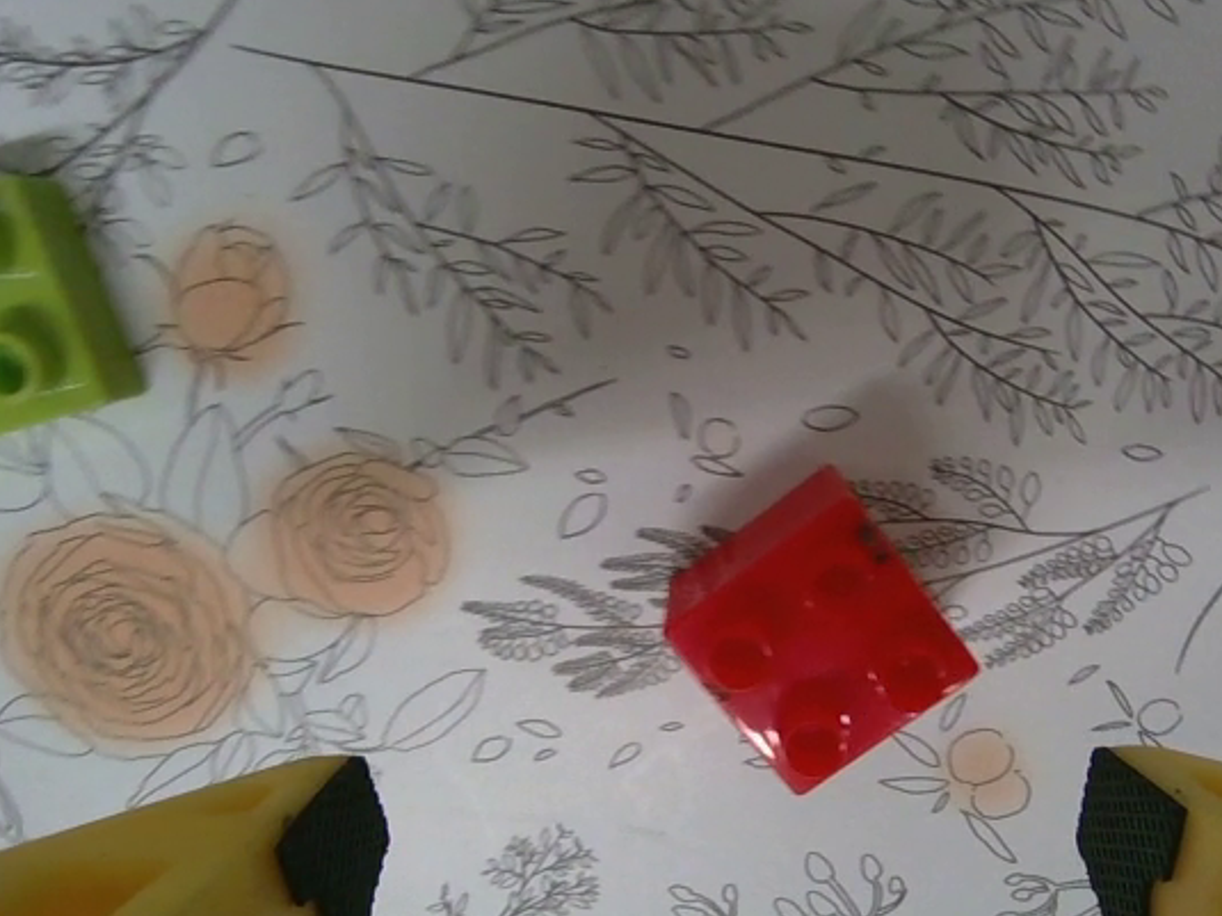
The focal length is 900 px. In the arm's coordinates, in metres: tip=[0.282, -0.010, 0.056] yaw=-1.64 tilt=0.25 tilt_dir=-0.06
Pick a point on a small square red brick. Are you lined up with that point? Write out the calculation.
Small square red brick: pixel (821, 622)
Spot straight below the gripper: (732, 680)
Offset right in the picture ~ 0.012 m
Offset up in the picture ~ 0.008 m
Picture right, in the arm's axes = (cos(yaw), sin(yaw)) = (cos(-1.64), sin(-1.64)) = (-0.069, -0.998)
Picture up, in the arm's axes = (-sin(yaw), cos(yaw)) = (0.998, -0.069)
Move = offset right * picture right + offset up * picture up = 0.012 * (-0.069, -0.998) + 0.008 * (0.998, -0.069) = (0.007, -0.013) m
Target = tip + move = (0.282, -0.010) + (0.007, -0.013) = (0.289, -0.023) m
Length of the move = sqrt(0.007**2 + (-0.013)**2) = 0.015 m
Lined up (within 0.02 m)? 0.015 < 0.02, so yes
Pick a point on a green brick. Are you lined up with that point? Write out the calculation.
Green brick: pixel (44, 323)
Spot straight below the gripper: (732, 680)
Offset right in the picture ~ -0.092 m
Offset up in the picture ~ 0.049 m
Picture right, in the arm's axes = (cos(yaw), sin(yaw)) = (cos(-1.64), sin(-1.64)) = (-0.069, -0.998)
Picture up, in the arm's axes = (-sin(yaw), cos(yaw)) = (0.998, -0.069)
Move = offset right * picture right + offset up * picture up = -0.092 * (-0.069, -0.998) + 0.049 * (0.998, -0.069) = (0.055, 0.088) m
Target = tip + move = (0.282, -0.010) + (0.055, 0.088) = (0.337, 0.078) m
Length of the move = sqrt(0.055**2 + 0.088**2) = 0.104 m
Lined up (within 0.02 m)? 0.104 >= 0.02, so no
